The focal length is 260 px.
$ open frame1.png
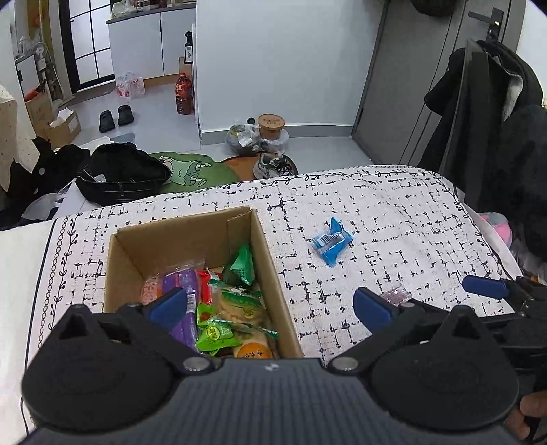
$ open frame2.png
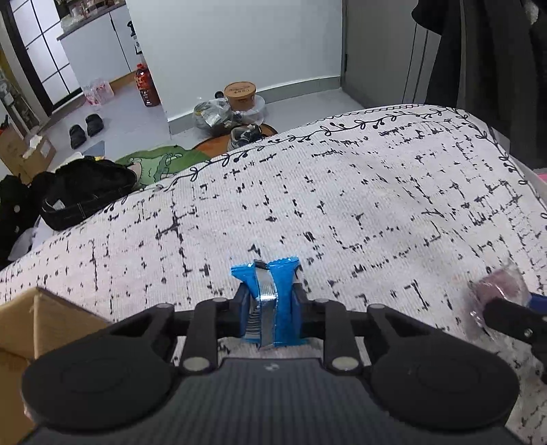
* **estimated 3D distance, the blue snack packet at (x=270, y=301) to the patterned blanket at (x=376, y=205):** 11.4 centimeters.
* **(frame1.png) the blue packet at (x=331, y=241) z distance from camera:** 32.4 centimeters.
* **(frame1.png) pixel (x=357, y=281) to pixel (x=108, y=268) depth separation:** 11.4 centimeters.
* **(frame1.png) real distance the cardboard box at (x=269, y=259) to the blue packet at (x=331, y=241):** 13.1 centimeters.
